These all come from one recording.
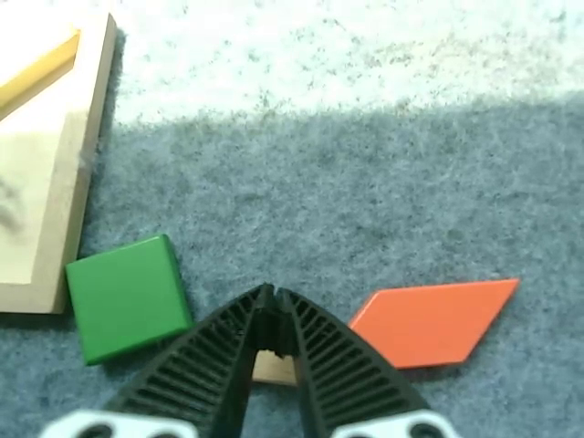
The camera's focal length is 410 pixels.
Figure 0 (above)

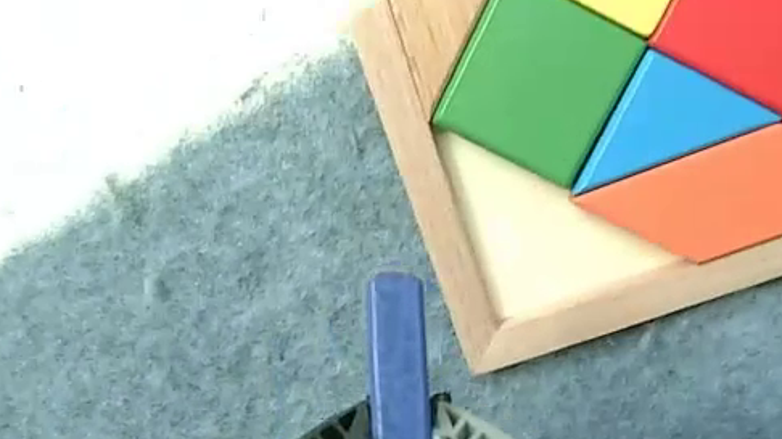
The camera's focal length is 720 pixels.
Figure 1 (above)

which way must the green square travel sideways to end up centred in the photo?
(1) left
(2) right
1
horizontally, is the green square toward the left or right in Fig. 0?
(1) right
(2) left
2
